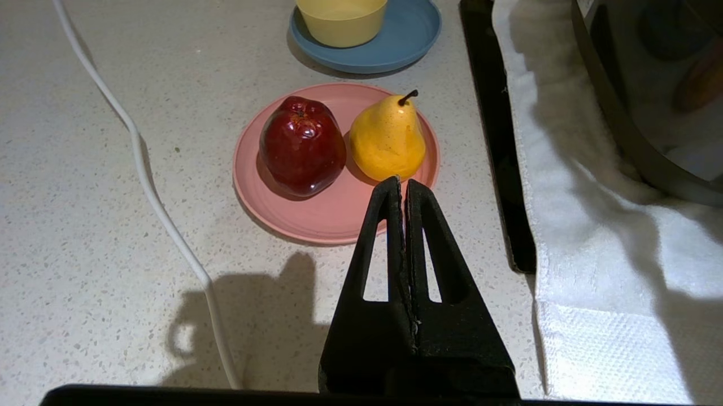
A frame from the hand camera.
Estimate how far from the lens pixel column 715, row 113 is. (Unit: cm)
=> about 26.4 centimeters
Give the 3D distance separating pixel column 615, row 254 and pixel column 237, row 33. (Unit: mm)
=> about 514 millimeters
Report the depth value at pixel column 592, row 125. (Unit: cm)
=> about 39.5 centimeters
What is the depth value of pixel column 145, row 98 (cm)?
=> about 43.3 centimeters
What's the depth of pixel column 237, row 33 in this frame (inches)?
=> about 19.8 inches
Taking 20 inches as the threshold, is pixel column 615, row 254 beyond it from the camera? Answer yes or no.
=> no
